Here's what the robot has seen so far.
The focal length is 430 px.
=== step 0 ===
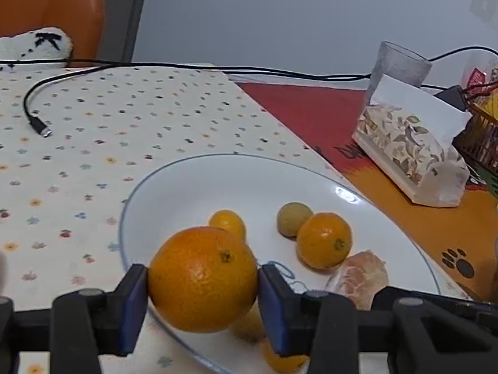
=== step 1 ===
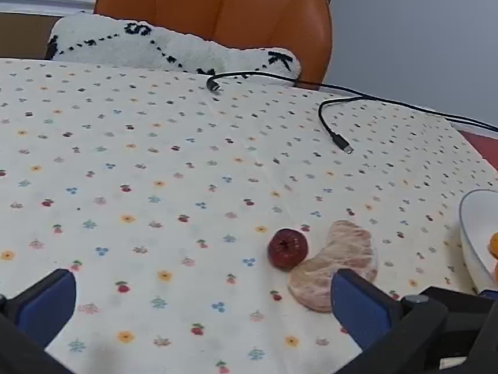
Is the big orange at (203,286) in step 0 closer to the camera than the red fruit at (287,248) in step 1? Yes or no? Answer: yes
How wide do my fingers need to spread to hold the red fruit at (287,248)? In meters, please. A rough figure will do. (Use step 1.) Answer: 0.03
